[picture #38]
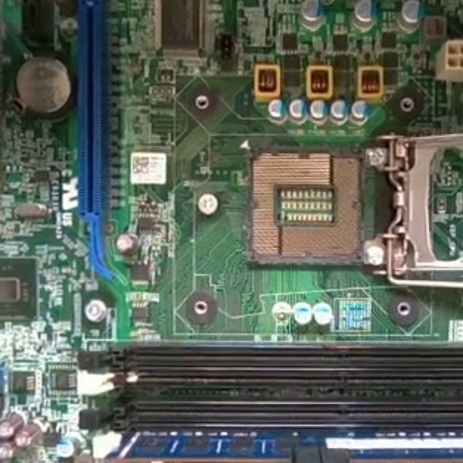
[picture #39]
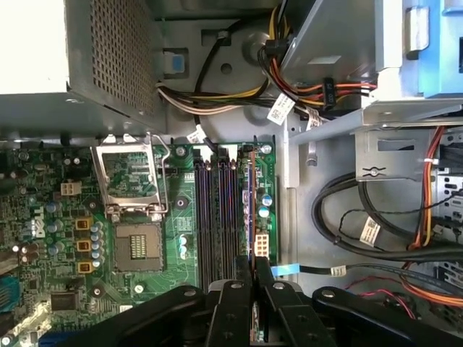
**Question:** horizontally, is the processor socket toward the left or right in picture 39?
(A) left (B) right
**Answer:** (A) left

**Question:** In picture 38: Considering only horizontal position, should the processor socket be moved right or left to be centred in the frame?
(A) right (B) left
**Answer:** (B) left

